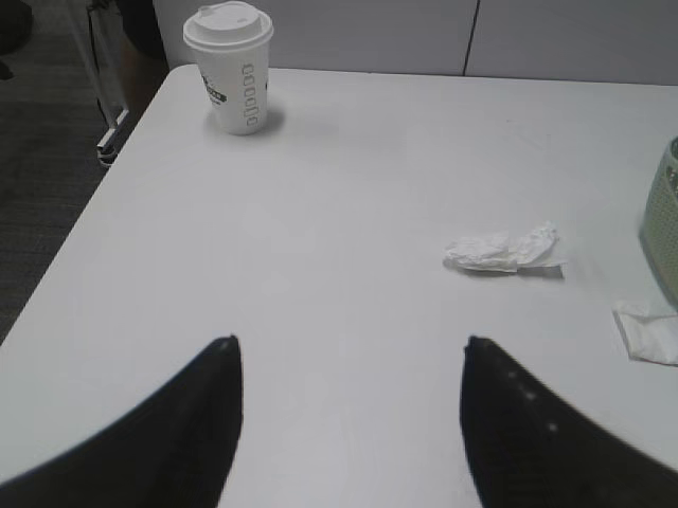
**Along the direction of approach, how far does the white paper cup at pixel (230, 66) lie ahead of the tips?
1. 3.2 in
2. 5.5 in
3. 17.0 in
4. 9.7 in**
3.

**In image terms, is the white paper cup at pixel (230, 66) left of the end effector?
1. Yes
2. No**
1.

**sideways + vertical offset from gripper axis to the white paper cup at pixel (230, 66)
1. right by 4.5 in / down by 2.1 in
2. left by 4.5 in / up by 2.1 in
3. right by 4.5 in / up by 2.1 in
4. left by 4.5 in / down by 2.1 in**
2.

